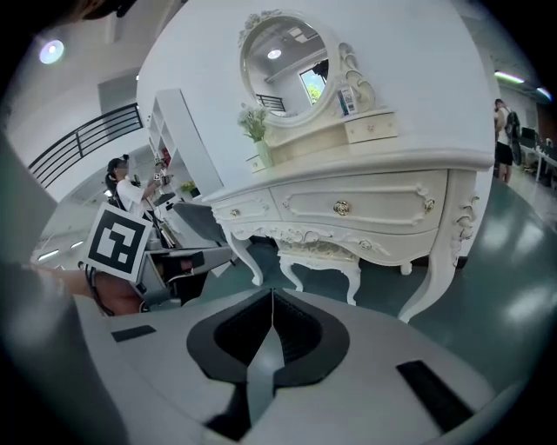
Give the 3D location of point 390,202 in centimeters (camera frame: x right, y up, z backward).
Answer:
(19.1, 3.7, -17.8)

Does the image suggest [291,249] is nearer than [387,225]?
No

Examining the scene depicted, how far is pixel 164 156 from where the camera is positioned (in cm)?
121.2

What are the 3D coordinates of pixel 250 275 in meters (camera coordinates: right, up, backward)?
(-0.231, -0.447, -1.099)

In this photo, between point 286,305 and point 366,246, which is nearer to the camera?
point 286,305

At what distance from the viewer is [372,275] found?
0.684 metres

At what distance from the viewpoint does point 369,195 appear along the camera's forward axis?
19.7cm

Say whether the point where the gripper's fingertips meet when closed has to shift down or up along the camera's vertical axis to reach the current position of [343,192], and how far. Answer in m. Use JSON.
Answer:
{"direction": "up", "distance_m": 0.113}

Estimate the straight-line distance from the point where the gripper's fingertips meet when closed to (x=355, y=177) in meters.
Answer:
0.214

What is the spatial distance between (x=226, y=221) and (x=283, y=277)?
2.068 ft

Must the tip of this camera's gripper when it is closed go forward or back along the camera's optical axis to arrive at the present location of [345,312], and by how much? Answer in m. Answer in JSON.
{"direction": "back", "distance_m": 0.042}

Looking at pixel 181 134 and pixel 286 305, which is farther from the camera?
pixel 181 134

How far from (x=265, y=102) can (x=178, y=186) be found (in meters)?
1.484

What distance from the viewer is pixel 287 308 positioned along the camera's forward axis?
81mm

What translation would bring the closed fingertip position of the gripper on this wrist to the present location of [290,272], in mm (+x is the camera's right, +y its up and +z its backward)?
(79, -203, -562)

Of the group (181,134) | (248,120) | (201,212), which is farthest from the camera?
(181,134)

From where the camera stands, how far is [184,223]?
960 millimetres

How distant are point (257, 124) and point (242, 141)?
34.8 centimetres

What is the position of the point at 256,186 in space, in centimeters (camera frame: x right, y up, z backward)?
(-5.8, 10.9, -36.6)

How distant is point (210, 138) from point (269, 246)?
3.752 feet

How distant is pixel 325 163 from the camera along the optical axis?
21.7 cm

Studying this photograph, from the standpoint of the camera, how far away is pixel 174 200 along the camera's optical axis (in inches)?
72.56

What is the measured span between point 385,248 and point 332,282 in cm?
65.0

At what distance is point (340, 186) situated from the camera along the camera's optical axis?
0.743 ft

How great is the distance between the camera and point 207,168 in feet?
3.570

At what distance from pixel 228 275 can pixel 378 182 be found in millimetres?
1329

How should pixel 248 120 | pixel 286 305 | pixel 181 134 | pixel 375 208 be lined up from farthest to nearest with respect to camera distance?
1. pixel 181 134
2. pixel 248 120
3. pixel 375 208
4. pixel 286 305
